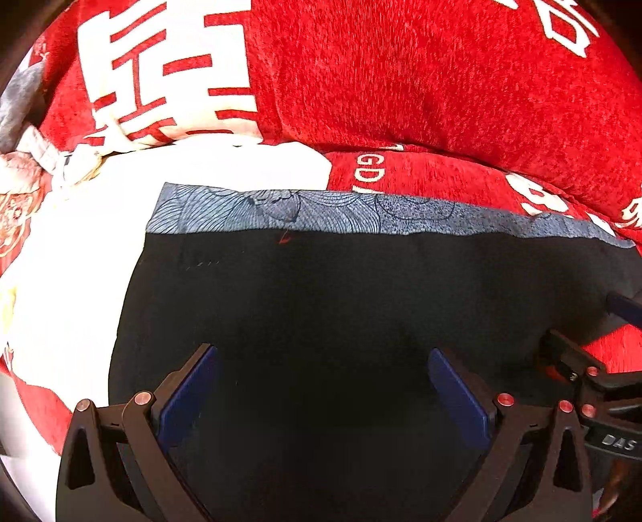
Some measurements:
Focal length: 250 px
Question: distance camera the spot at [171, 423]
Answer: I'd say 61 millimetres.

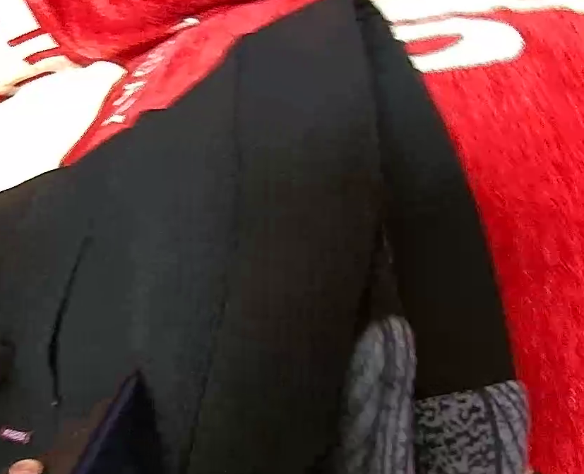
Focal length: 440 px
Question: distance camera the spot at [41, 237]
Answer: I'd say 183 millimetres.

